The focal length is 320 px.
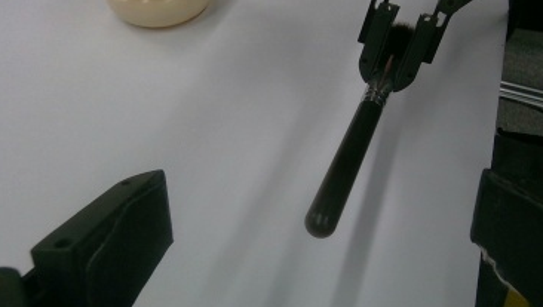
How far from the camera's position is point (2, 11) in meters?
0.34

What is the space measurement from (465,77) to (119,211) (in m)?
0.29

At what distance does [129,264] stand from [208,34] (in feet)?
0.90

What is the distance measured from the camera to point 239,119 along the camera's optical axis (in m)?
0.25

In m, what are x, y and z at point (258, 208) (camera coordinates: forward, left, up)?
(0.207, 0.008, -0.035)

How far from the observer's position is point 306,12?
325 millimetres

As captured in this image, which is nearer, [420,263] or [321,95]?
[420,263]

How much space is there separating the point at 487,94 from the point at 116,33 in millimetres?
337

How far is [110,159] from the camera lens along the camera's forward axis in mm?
234

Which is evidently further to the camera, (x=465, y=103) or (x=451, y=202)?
(x=465, y=103)

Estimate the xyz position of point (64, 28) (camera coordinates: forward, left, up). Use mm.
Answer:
(323, 200, 121)

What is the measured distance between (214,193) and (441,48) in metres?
0.24

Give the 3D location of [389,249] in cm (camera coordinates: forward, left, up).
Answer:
(18.8, -7.1, -5.8)

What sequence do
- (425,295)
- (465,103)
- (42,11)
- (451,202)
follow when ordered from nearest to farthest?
(425,295)
(451,202)
(465,103)
(42,11)

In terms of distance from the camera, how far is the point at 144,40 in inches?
12.14

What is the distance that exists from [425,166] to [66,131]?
265 mm

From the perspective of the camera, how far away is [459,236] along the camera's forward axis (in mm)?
190

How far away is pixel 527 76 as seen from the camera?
114.9 centimetres

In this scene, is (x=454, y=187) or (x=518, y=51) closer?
(x=454, y=187)

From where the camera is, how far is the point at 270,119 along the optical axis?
24.9 cm

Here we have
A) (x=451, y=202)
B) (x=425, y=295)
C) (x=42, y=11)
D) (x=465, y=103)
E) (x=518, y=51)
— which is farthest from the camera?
(x=518, y=51)

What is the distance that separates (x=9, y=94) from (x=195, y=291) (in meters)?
0.23

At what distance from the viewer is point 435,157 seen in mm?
222
